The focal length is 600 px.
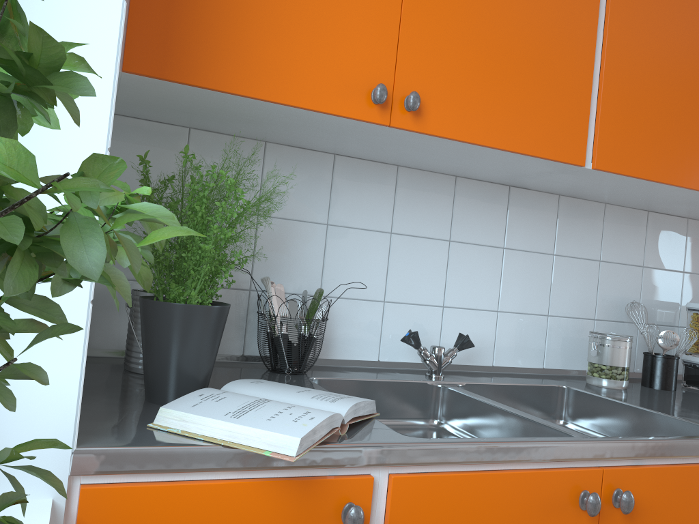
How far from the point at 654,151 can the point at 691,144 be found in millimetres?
129

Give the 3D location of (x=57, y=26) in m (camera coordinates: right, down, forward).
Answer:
(-0.32, -0.27, 0.71)

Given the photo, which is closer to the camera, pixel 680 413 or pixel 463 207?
pixel 680 413

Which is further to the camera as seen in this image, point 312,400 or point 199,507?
point 312,400

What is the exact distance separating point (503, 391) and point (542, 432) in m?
0.41

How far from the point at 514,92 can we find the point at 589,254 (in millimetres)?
774

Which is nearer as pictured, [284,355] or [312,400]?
[312,400]

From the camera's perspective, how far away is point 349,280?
62.7 inches

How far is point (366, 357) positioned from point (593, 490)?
691 millimetres

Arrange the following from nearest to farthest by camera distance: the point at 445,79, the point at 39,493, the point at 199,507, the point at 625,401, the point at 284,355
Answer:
the point at 39,493
the point at 199,507
the point at 445,79
the point at 284,355
the point at 625,401

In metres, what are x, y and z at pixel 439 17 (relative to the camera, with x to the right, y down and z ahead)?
(0.23, -0.50, 1.27)

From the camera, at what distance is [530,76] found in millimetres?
1358

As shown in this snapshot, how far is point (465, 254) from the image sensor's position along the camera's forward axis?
5.67ft

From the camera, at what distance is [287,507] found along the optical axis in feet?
2.72

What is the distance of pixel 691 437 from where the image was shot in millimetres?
1146

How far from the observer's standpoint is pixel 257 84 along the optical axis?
112 centimetres

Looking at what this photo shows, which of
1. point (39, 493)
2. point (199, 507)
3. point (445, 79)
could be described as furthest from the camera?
point (445, 79)

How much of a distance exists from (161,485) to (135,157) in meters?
0.84

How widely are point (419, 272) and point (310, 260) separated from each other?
1.05 feet

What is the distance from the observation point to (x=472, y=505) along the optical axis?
94 centimetres

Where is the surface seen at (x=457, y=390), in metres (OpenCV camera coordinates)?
(0.30, 0.32, 1.44)

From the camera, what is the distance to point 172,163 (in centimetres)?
142

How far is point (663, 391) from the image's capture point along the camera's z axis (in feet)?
5.65
